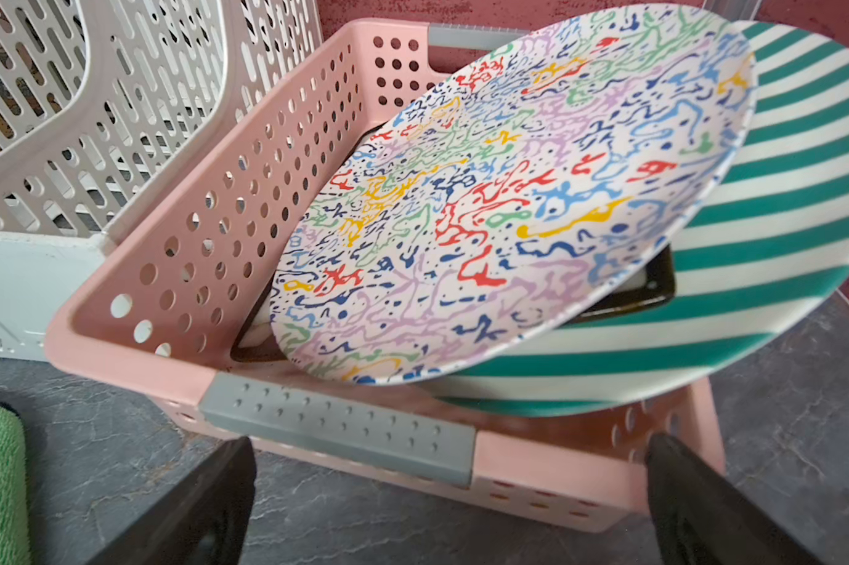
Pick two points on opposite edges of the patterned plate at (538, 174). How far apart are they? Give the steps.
True size: about 22.8 cm
Opposite edges: (287, 355), (740, 34)
Apparent size = sqrt((740 - 287)^2 + (355 - 34)^2) = 555 px
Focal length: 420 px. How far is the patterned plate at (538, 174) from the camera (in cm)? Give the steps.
Distance from the camera = focal length * true size / apparent size = 420 * 22.8 / 555 = 17.3 cm
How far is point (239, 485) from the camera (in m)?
0.091
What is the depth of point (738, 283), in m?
0.134
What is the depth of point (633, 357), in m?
0.131
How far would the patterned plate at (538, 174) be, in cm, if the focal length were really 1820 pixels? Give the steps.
Distance from the camera = focal length * true size / apparent size = 1820 * 22.8 / 555 = 74.8 cm
